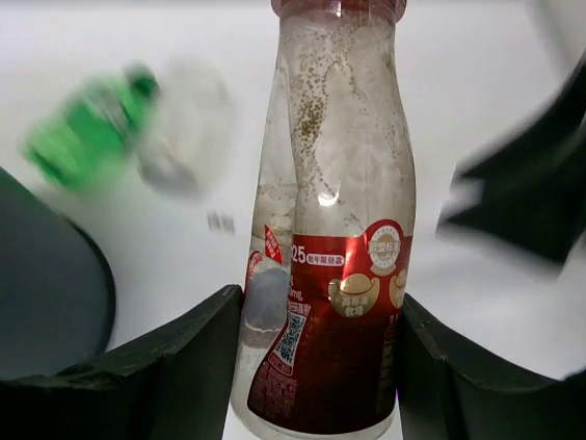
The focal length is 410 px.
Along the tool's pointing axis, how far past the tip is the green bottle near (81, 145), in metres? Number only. 0.259
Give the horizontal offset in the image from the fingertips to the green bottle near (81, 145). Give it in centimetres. left: 25.0
